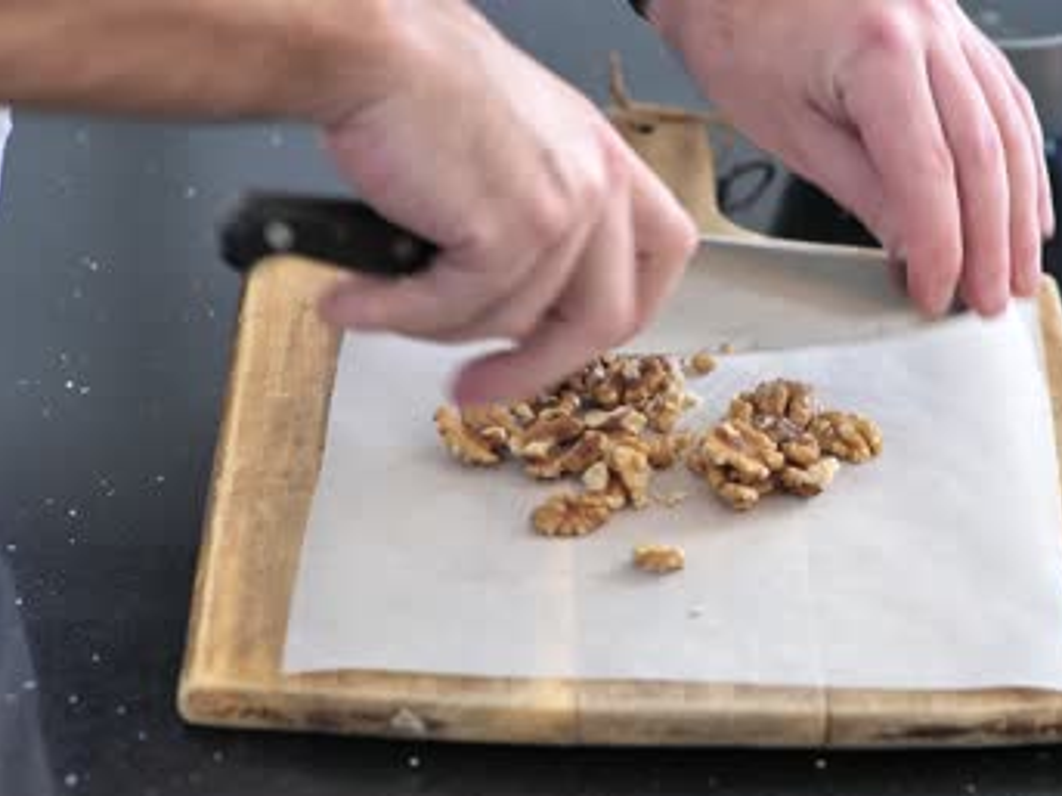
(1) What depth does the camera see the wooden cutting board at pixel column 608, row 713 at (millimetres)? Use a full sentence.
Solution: The z-distance from the camera to the wooden cutting board at pixel column 608, row 713 is 1154 mm.
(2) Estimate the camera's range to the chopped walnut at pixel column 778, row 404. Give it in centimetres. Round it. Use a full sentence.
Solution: From the lens, the chopped walnut at pixel column 778, row 404 is about 128 cm away.
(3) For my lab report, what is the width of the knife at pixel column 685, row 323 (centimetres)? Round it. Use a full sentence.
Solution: The physical width of the knife at pixel column 685, row 323 comes out to 5 cm.
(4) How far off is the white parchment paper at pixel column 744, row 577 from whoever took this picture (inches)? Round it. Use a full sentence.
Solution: From the lens, the white parchment paper at pixel column 744, row 577 is about 48 in away.
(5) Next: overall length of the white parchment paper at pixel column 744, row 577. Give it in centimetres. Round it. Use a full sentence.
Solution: At its longest, the white parchment paper at pixel column 744, row 577 measures roughly 27 cm.
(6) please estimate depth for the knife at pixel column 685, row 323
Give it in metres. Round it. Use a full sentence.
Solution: From the viewpoint of this photo, the knife at pixel column 685, row 323 is 1.29 m away.
